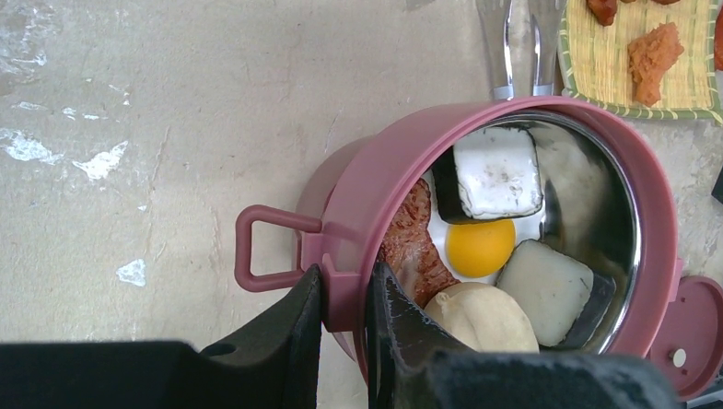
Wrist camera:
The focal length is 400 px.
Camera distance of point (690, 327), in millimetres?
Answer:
Maybe 443 mm.
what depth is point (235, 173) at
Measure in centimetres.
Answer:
I'd say 27 cm.
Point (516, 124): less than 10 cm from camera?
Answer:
No.
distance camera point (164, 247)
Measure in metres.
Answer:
About 0.26 m from the camera.
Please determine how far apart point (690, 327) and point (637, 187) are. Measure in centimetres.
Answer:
I'd say 41 cm.
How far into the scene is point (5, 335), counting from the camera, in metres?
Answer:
0.24 m.
